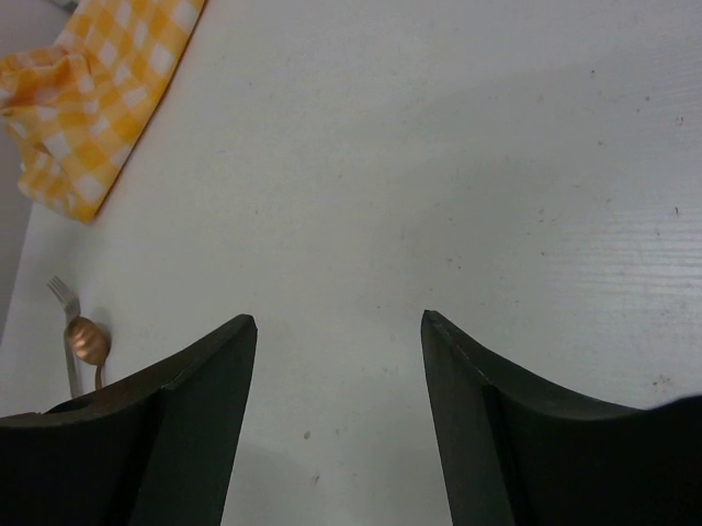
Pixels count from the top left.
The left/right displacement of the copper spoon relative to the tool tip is 25 cm left.
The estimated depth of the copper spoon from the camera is 42 cm.
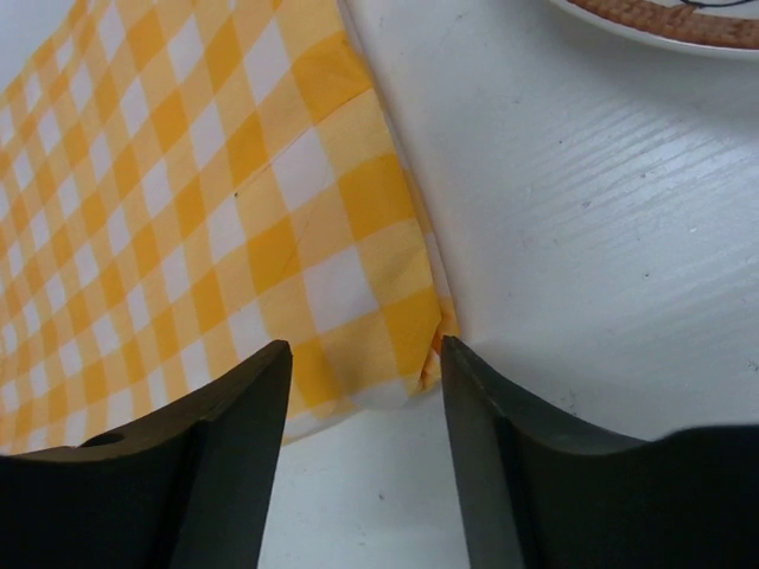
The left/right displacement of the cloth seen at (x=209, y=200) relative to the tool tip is 8 cm left.
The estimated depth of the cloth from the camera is 23 cm.
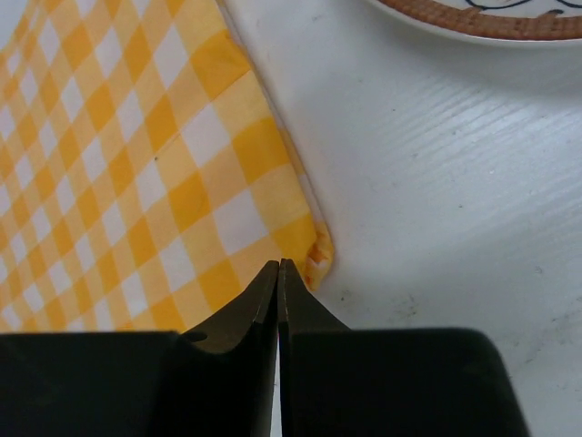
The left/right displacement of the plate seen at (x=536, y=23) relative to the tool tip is 8 cm right.
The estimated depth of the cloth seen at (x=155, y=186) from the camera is 22 cm.
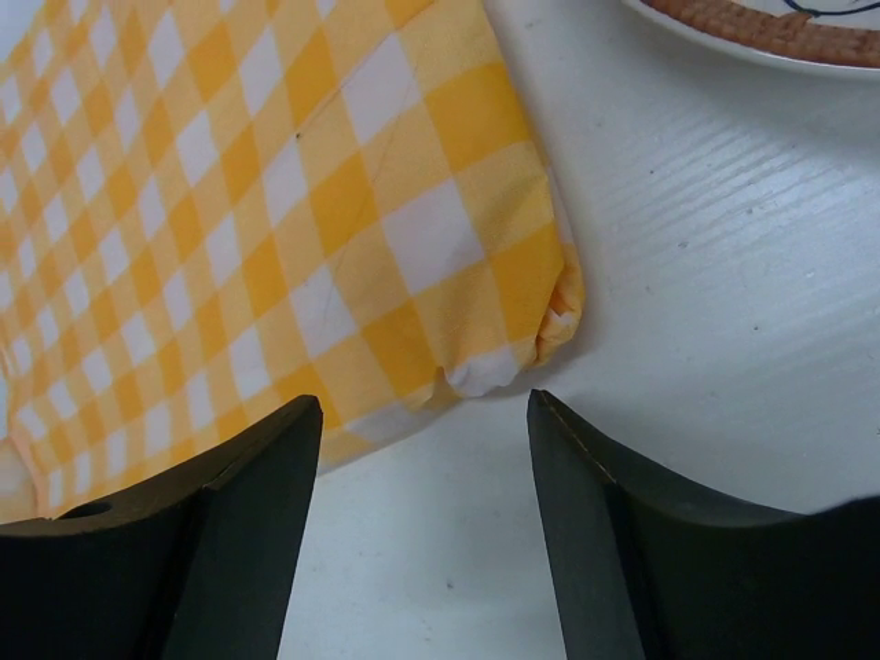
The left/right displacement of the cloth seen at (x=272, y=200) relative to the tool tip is 6 cm left.
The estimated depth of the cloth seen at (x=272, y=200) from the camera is 21 cm.
